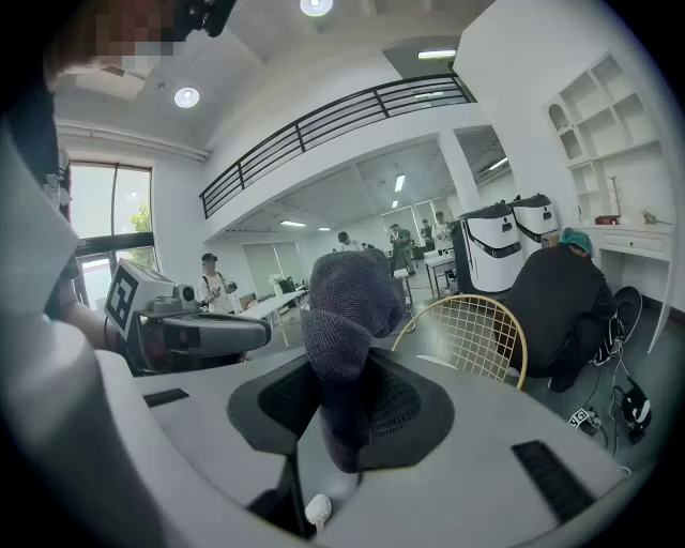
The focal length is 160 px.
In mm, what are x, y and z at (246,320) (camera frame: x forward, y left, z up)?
(137, 94, -50)

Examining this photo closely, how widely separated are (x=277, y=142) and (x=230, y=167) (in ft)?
4.32

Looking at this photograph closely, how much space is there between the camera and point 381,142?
2020 millimetres

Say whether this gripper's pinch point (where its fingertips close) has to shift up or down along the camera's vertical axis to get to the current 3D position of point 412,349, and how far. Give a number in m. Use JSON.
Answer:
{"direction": "down", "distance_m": 0.715}

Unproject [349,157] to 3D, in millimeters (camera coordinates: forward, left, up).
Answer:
(2189, -63, 1675)

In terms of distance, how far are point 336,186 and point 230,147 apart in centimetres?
270.8

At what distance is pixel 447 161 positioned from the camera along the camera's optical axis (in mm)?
1957

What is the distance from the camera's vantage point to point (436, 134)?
1833mm

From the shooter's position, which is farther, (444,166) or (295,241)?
(295,241)

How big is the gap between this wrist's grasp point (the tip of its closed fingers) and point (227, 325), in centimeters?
9.4

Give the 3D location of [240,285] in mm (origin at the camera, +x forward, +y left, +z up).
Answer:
(4124, 2974, -483)

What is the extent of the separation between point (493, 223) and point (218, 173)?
201.09 inches

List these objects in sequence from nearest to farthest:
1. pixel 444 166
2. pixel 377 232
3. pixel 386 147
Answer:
pixel 386 147 → pixel 444 166 → pixel 377 232

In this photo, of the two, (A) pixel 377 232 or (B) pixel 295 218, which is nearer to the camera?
(B) pixel 295 218

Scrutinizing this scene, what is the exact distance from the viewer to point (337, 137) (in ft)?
7.01

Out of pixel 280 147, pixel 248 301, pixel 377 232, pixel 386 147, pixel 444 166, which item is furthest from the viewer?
pixel 377 232

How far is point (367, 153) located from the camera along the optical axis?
215.5 cm

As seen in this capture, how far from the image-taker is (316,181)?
2909 millimetres

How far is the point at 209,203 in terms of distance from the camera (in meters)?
3.23

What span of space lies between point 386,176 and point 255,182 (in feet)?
9.60

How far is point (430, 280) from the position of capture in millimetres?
2741

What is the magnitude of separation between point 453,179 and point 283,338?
12.085 ft

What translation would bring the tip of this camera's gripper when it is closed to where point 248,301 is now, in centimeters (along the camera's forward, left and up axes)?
(415.1, 278.8, -90.7)

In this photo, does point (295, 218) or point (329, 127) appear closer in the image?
point (329, 127)

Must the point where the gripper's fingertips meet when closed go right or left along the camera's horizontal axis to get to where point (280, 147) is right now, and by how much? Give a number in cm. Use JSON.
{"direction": "left", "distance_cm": 121.9}

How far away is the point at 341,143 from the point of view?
7.061 ft

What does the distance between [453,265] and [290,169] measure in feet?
10.09
